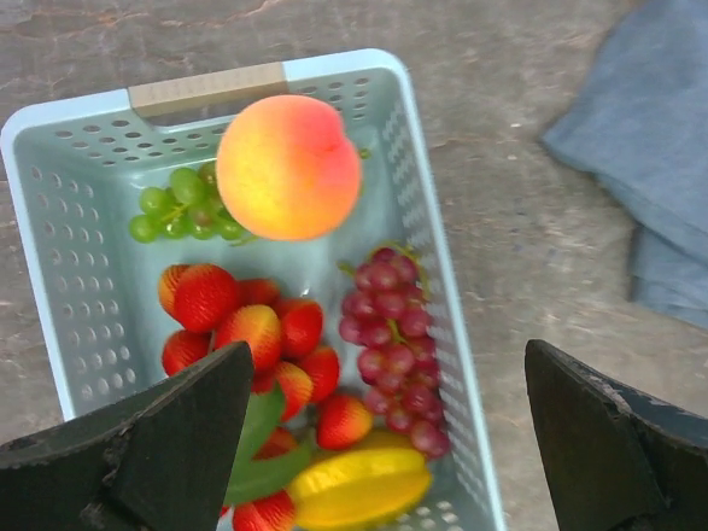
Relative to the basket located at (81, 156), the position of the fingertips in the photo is lower.
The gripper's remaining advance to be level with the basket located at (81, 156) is 15.4 cm.
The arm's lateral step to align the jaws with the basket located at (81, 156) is 17.9 cm to the left.
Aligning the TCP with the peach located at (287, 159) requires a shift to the left.
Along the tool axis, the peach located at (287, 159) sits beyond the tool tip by 10.3 cm.
